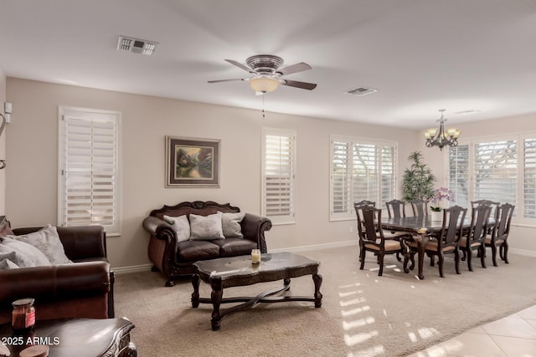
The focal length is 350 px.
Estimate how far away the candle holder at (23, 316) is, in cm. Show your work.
Edge pixels: (23, 298), (23, 330)
True span ~ 15.7 cm
Apparent span = 330 - 298 = 32 px
Depth = focal length * true span / apparent span = 350 * 15.7 / 32 = 171.7 cm
